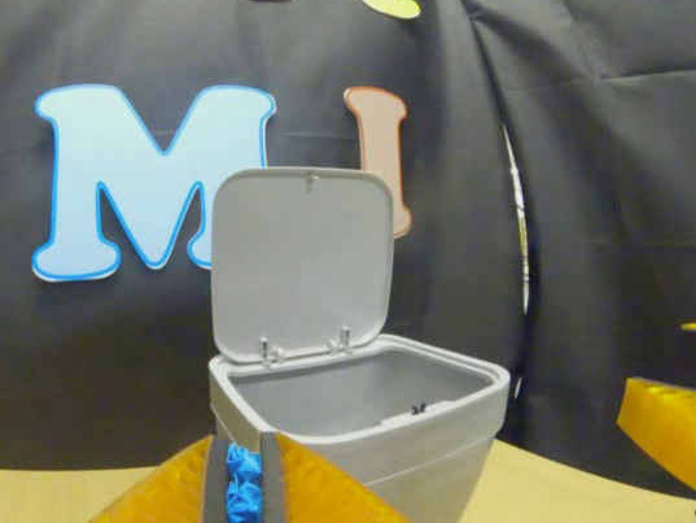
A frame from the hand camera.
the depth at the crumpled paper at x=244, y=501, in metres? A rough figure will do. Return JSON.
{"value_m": 0.09}
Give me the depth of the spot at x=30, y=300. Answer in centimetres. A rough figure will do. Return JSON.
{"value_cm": 49}
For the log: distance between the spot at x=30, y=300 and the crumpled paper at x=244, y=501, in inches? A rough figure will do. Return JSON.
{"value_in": 24}
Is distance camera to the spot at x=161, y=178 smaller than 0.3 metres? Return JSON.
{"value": false}
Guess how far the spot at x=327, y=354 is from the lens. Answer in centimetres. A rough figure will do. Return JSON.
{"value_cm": 49}
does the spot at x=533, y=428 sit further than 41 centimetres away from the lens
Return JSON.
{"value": true}
